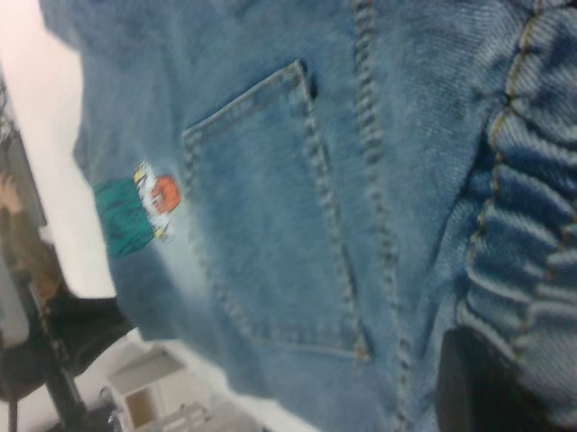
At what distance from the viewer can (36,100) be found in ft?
2.213
